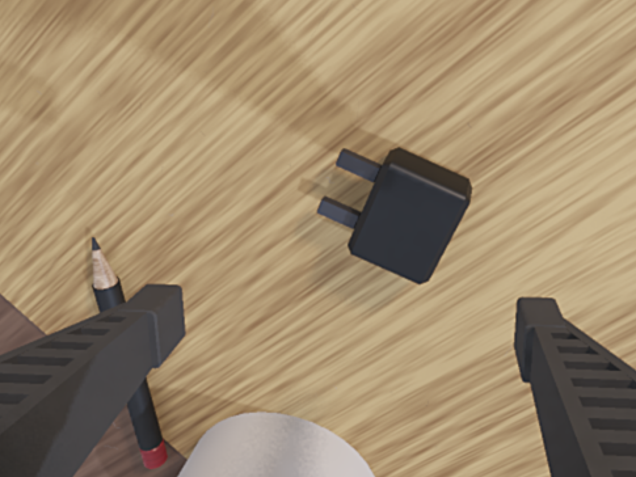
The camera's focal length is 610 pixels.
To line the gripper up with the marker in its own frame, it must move 4 inches down.
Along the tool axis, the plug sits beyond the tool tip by 2 inches.
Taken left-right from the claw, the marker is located 5 inches left.
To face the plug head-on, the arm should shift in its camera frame up.
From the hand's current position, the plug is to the right.
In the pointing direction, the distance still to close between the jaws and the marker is 4 inches.
